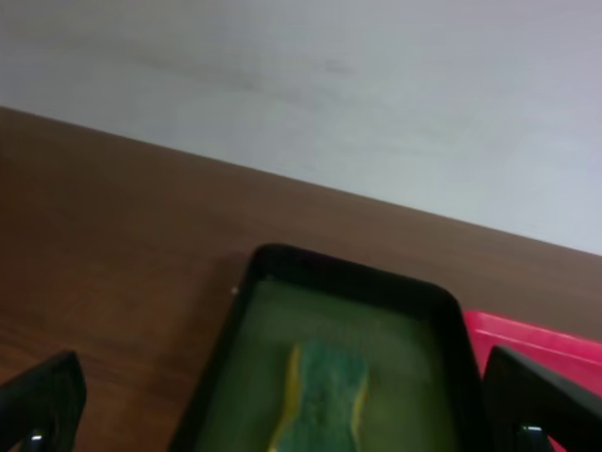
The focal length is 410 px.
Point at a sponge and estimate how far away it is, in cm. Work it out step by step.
Location: (326, 374)
Opposite edges: (286, 395), (361, 407)
Size in pixels = √((361 - 286)² + (407 - 395)²) = 76 px
Physical size ≈ 5.0 cm
Depth = focal length × physical size / size in pixels = 410 × 5.0 / 76 = 27.0 cm
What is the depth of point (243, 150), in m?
0.636
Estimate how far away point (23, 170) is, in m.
0.496
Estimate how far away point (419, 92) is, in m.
0.558
